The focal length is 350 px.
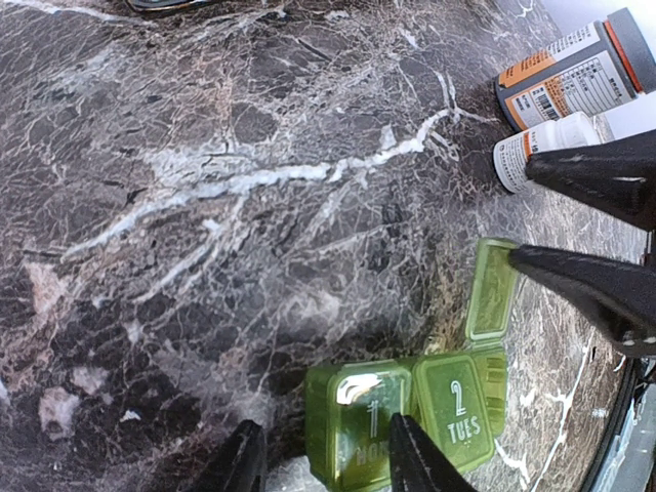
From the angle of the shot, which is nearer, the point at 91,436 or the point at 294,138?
the point at 91,436

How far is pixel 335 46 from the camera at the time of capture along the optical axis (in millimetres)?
139

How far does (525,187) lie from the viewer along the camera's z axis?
17.2cm

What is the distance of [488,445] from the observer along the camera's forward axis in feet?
0.315

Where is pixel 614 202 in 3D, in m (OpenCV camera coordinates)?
(0.132, -0.020, 0.118)

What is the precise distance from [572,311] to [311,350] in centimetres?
21.0

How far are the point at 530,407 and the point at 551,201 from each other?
14.1 cm

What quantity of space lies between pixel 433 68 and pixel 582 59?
0.296 ft

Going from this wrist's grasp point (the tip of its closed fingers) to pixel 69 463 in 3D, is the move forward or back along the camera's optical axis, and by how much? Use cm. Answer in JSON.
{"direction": "back", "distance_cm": 2.1}

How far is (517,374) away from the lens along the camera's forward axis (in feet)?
0.542

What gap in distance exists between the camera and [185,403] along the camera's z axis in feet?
0.301

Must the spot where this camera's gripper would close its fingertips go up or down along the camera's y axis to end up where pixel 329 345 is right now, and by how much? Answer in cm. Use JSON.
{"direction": "up", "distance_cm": 2.1}

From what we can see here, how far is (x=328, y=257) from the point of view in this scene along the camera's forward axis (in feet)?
0.399

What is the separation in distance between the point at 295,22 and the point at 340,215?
3.49 inches

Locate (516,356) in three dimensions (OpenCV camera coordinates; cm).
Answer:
(10.8, 5.9, 16.6)

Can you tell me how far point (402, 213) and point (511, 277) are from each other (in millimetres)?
51

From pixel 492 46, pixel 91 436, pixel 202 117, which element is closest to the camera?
pixel 91 436

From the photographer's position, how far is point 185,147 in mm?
104

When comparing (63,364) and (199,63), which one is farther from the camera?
(199,63)

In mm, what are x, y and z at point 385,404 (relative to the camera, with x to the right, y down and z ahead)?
(19, 45, 94)

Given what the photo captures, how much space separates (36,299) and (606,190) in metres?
0.214

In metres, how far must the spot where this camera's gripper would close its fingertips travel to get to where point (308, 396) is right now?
0.013

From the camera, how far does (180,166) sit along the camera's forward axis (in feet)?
0.335

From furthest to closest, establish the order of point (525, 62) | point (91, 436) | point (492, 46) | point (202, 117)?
point (492, 46), point (525, 62), point (202, 117), point (91, 436)

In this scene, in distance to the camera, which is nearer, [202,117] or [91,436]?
[91,436]

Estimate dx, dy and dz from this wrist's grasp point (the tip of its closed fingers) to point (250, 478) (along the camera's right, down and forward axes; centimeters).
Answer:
(-1.8, -0.1, -2.4)

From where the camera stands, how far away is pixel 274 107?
0.396 ft
